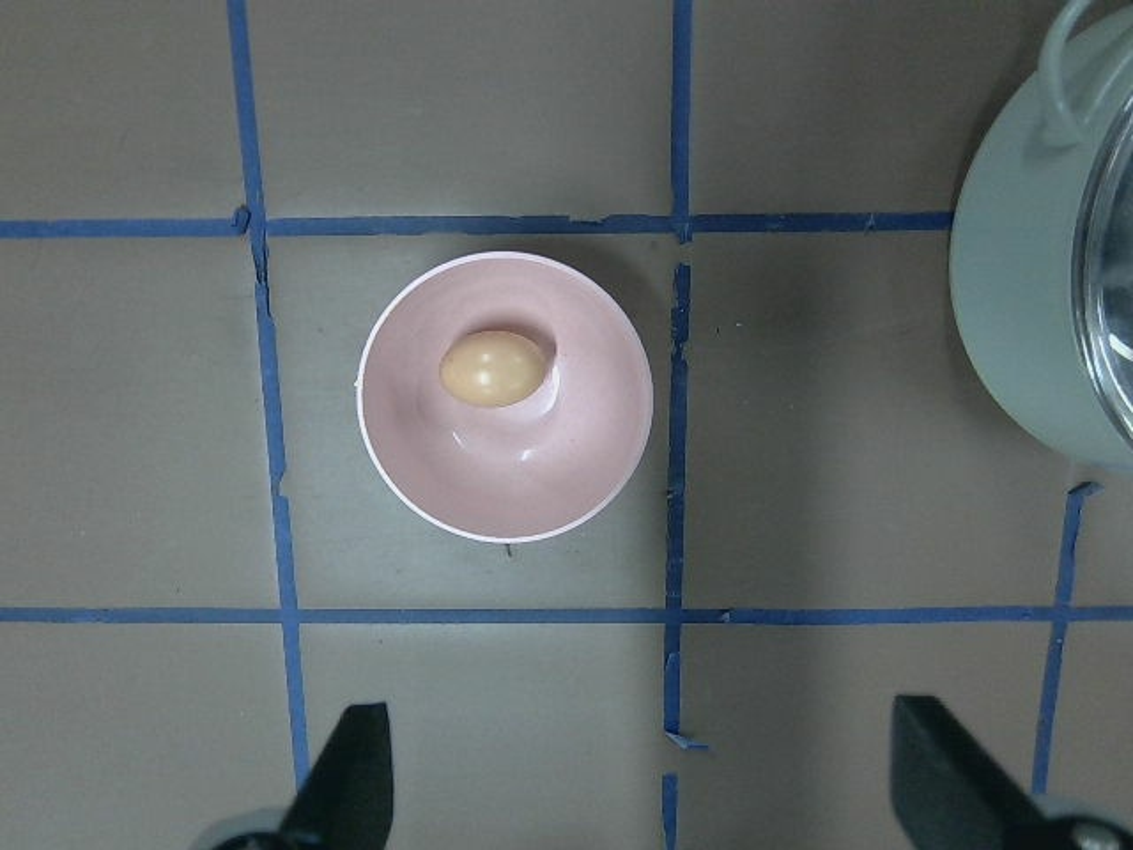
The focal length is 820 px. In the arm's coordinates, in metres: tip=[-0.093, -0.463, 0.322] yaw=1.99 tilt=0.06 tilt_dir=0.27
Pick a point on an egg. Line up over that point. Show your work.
Egg: pixel (493, 367)
Spot straight below the gripper: (602, 441)
Error right in the image ≈ -0.058 m
Error up in the image ≈ 0.042 m
Image right, in the arm's axes = (cos(yaw), sin(yaw)) = (cos(1.99), sin(1.99)) = (-0.407, 0.913)
Image up, in the arm's axes = (-sin(yaw), cos(yaw)) = (-0.913, -0.407)
Move = error right × image right + error up × image up = -0.058 × (-0.407, 0.913) + 0.042 × (-0.913, -0.407) = (-0.015, -0.070) m
Target = tip + move = (-0.093, -0.463) + (-0.015, -0.070) = (-0.108, -0.533) m
Length of the move = √((-0.015)² + (-0.070)²) = 0.072 m
Lined up before the move (within 0.02 m)? 0.072 ≥ 0.02, so no
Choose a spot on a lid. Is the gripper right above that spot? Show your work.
Lid: pixel (1103, 247)
Spot straight below the gripper: (602, 441)
Error right in the image ≈ 0.210 m
Error up in the image ≈ 0.096 m
Image right, in the arm's axes = (cos(yaw), sin(yaw)) = (cos(1.99), sin(1.99)) = (-0.407, 0.913)
Image up, in the arm's axes = (-sin(yaw), cos(yaw)) = (-0.913, -0.407)
Move = error right × image right + error up × image up = 0.210 × (-0.407, 0.913) + 0.096 × (-0.913, -0.407) = (-0.173, 0.153) m
Target = tip + move = (-0.093, -0.463) + (-0.173, 0.153) = (-0.266, -0.310) m
Length of the move = √((-0.173)² + 0.153²) = 0.231 m
Lined up (within 0.02 m)? 0.231 ≥ 0.02, so no
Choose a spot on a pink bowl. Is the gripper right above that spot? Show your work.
Pink bowl: pixel (517, 473)
Spot straight below the gripper: (602, 441)
Error right in the image ≈ -0.048 m
Error up in the image ≈ -0.021 m
Image right, in the arm's axes = (cos(yaw), sin(yaw)) = (cos(1.99), sin(1.99)) = (-0.407, 0.913)
Image up, in the arm's axes = (-sin(yaw), cos(yaw)) = (-0.913, -0.407)
Move = error right × image right + error up × image up = -0.048 × (-0.407, 0.913) + (-0.021) × (-0.913, -0.407) = (0.039, -0.035) m
Target = tip + move = (-0.093, -0.463) + (0.039, -0.035) = (-0.054, -0.498) m
Length of the move = √(0.039² + (-0.035)²) = 0.052 m
Lined up (within 0.02 m)? 0.052 ≥ 0.02, so no
